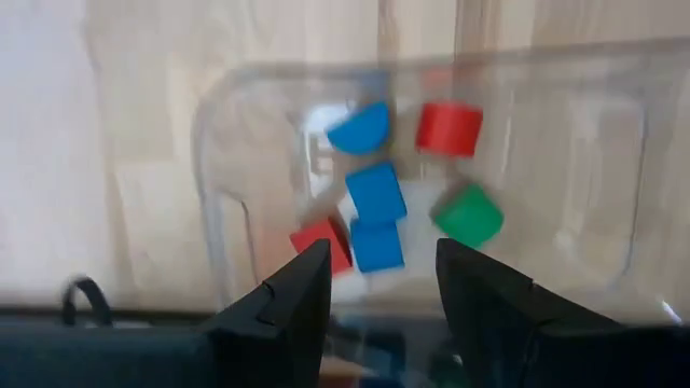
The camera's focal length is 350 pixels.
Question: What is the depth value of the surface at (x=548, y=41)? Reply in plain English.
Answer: The range from the camera to the surface at (x=548, y=41) is 8.4 in.

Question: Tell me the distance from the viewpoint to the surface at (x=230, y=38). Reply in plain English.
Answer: The depth of the surface at (x=230, y=38) is 8.7 in.

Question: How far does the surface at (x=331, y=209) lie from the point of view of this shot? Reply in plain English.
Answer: The camera sees the surface at (x=331, y=209) at a depth of 9.6 in.

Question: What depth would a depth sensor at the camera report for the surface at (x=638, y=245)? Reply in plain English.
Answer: The camera's distance to the surface at (x=638, y=245) comes out to 9.4 in.

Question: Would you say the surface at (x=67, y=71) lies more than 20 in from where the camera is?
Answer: no

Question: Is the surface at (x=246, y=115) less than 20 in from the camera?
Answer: yes

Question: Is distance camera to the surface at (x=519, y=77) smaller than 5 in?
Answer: no

